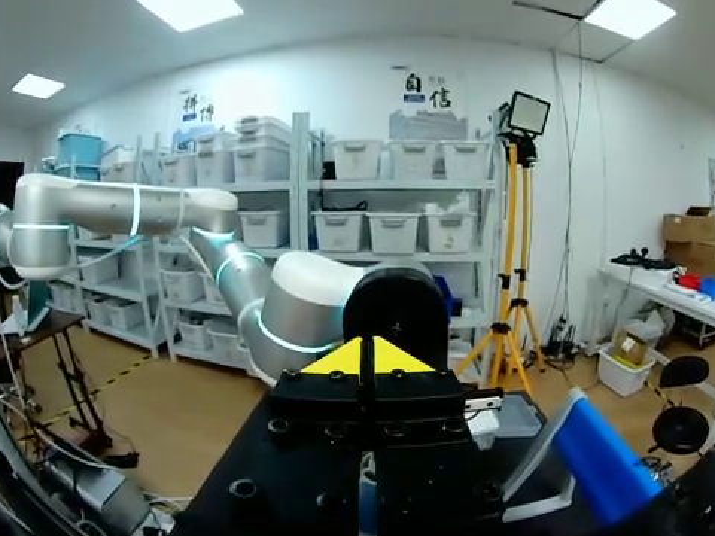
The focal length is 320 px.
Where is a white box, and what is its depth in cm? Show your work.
Pixel: (338, 228)
Opposite edges: (316, 231), (361, 231)
Size in the image = 361 - 316 = 45 px
Actual size: about 25.6 cm
Depth = focal length * actual size / size in the image = 320 * 25.6 / 45 = 182.0 cm
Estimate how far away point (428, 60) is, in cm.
222.4
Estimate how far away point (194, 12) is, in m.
1.555
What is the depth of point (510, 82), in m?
2.183
